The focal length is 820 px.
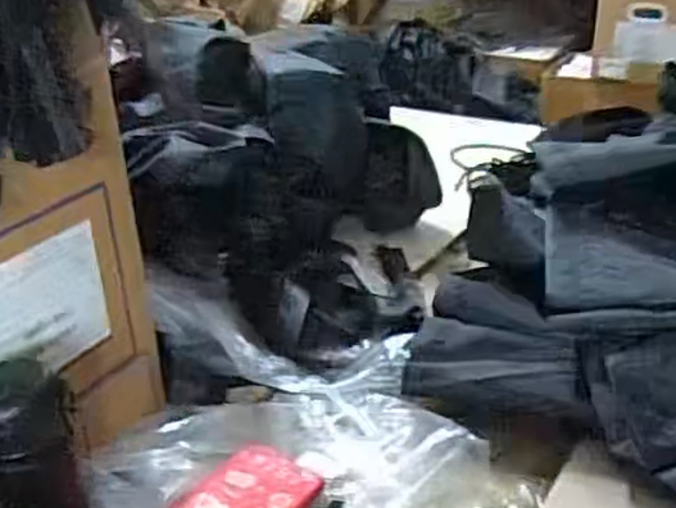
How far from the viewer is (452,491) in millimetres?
598

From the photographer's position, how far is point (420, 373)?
686mm

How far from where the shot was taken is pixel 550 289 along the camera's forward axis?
655mm

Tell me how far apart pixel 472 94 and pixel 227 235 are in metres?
1.753

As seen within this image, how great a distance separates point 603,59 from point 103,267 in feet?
6.040

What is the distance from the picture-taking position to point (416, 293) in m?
0.833

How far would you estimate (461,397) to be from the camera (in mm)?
681

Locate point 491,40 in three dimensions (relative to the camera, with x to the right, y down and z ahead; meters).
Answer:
(0.452, -0.630, 2.492)

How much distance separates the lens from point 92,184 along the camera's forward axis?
0.578m

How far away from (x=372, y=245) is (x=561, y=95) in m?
1.343

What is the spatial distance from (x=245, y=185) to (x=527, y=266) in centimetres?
27.4

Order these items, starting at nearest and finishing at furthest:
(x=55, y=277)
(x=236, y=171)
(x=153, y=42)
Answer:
(x=55, y=277), (x=236, y=171), (x=153, y=42)

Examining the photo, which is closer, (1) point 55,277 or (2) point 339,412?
(1) point 55,277

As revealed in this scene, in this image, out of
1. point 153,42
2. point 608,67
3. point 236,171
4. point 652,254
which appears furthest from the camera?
point 608,67

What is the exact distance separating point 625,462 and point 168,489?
0.328 m

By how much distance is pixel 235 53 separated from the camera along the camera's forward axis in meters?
0.893

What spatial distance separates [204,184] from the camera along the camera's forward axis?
75.3 centimetres

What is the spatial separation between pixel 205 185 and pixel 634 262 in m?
0.372

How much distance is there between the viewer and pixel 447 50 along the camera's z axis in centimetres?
239.5

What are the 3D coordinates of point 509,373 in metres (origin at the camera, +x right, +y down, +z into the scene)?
(0.140, 0.098, 0.677)

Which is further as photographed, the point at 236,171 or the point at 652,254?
the point at 236,171

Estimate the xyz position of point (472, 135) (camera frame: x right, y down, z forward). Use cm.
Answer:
(19.7, -17.4, 123.2)

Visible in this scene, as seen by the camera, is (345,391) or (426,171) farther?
(426,171)
